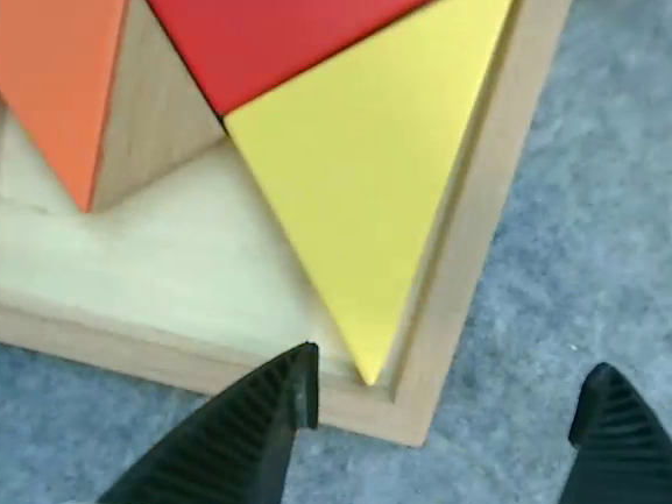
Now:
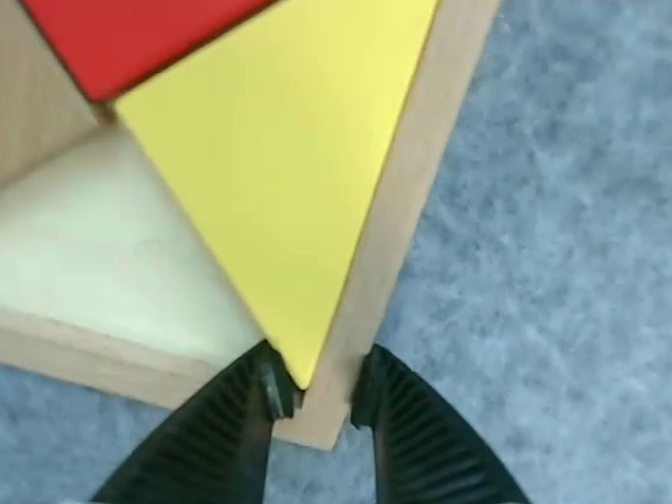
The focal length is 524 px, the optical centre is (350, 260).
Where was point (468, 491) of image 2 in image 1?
on the gripper
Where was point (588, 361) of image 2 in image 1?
out of view
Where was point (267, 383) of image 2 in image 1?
on the gripper
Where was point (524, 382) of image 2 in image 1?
out of view
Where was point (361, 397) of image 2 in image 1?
on the gripper
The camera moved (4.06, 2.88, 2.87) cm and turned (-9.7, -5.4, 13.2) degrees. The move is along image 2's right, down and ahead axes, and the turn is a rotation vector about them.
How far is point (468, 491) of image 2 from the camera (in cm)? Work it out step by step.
Same point in image 1: it moves with the camera, so can't triangulate
Depth: about 8.2 cm
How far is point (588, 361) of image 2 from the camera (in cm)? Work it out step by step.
Same point in image 1: out of view, so can't triangulate
Depth: about 12.1 cm
